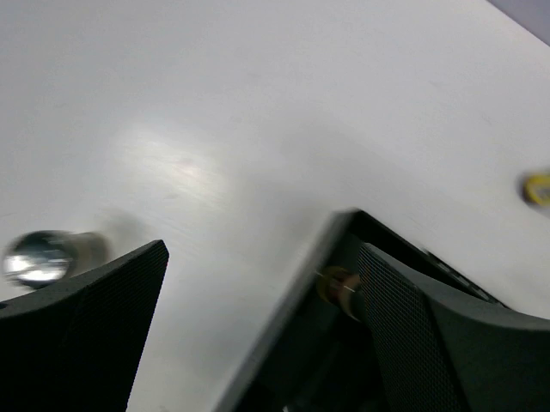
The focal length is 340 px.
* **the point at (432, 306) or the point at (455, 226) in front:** the point at (432, 306)
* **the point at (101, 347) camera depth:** 3.8 in
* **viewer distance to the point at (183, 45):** 14.0 in
